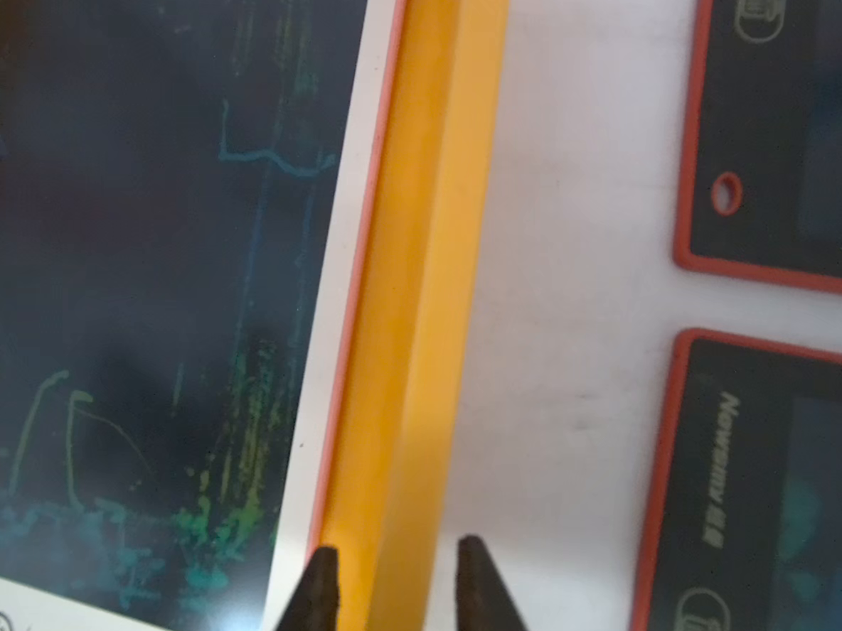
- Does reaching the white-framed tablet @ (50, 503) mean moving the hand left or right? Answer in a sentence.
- Aligning the TCP with the white-framed tablet @ (50, 503) requires a shift to the left.
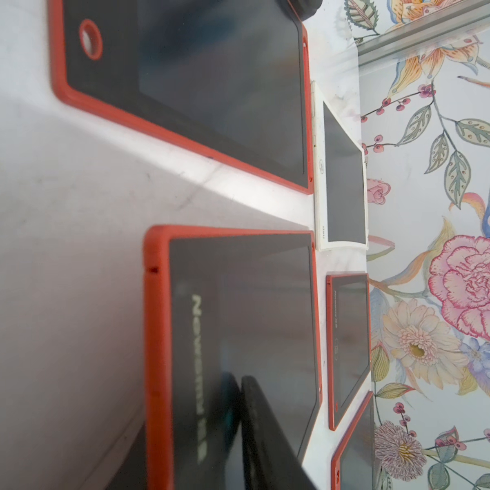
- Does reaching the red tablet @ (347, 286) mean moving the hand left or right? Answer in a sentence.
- Aligning the TCP with the red tablet @ (347, 286) requires a shift to the right.
